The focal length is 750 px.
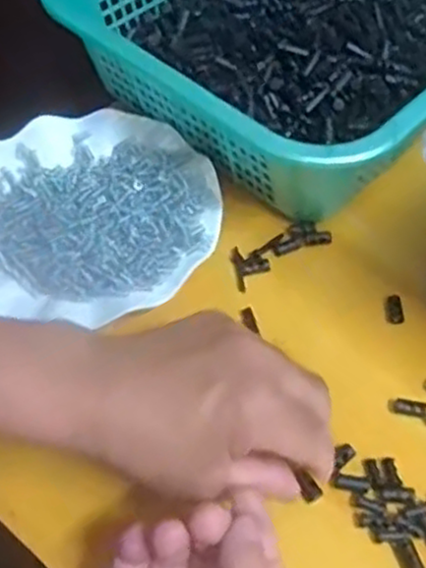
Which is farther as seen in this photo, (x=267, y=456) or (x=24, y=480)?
(x=24, y=480)

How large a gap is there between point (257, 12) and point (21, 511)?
0.402m

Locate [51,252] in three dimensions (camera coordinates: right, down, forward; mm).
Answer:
(-103, -21, 490)

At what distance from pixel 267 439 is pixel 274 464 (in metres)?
0.044

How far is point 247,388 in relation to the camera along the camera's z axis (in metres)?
0.336

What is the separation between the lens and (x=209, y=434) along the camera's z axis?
1.108 feet

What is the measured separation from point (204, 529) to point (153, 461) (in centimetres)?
3.7

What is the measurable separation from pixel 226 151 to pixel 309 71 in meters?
0.093

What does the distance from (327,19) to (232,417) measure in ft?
1.182

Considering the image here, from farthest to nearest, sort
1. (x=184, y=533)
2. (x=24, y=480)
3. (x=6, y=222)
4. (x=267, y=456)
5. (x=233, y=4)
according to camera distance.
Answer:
(x=233, y=4)
(x=6, y=222)
(x=24, y=480)
(x=267, y=456)
(x=184, y=533)

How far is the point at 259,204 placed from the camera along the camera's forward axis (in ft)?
1.791

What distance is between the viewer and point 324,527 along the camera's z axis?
0.404m

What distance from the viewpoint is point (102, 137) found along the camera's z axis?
558 millimetres

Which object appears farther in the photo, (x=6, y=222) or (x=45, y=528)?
(x=6, y=222)

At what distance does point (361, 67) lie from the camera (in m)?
0.535

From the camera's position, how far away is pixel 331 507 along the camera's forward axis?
409 mm

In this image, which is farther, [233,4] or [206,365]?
[233,4]

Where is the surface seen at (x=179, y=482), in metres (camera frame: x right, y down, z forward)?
(-0.015, 0.091, 0.347)

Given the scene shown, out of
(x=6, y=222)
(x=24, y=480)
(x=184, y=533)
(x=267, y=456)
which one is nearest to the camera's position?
(x=184, y=533)

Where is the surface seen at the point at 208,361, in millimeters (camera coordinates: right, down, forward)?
(-2, 35, 346)

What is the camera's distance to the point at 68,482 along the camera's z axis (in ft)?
1.391

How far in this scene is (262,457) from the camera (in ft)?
1.239

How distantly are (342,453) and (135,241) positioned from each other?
7.40 inches
